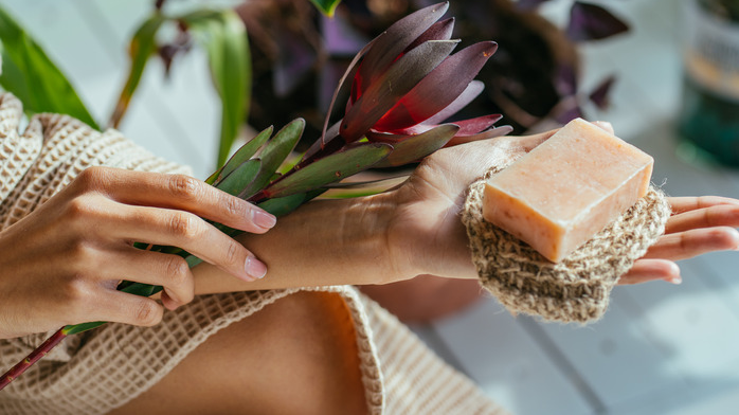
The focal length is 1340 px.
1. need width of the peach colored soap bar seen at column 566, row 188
Roughly 47 millimeters
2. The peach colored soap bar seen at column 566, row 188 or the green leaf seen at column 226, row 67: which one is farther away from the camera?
The green leaf
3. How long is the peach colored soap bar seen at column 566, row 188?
Roughly 75 millimeters
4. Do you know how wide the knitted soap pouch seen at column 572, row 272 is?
Roughly 83 millimeters
